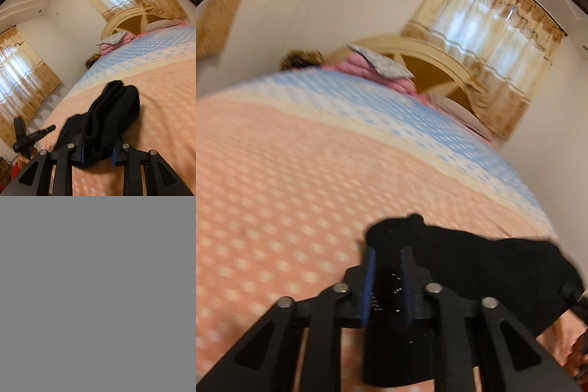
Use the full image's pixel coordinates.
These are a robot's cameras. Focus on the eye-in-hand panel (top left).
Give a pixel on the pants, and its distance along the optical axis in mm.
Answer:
(111, 108), 107 mm

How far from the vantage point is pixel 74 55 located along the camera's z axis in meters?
1.895

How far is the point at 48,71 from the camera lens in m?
1.443

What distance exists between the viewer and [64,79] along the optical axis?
5.463ft

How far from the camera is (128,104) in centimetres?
11.3

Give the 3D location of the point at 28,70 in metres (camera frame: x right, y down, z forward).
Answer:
(-1.161, -0.483, 1.190)

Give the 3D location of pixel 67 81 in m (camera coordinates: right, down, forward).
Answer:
(-0.577, -0.315, 1.698)

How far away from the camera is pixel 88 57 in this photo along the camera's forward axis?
2.017 metres

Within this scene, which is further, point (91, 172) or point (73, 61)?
point (73, 61)

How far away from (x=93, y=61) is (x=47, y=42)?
1099 mm

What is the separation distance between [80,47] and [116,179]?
2.277 metres

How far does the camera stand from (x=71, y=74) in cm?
177.7

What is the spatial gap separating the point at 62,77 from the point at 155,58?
1.631 m

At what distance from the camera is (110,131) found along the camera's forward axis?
89mm

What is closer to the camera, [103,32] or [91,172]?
[91,172]

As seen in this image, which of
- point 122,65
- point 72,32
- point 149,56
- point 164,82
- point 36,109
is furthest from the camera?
point 72,32

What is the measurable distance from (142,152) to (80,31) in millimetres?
2250

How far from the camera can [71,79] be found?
5.784 feet

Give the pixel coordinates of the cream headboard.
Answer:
(126, 19)
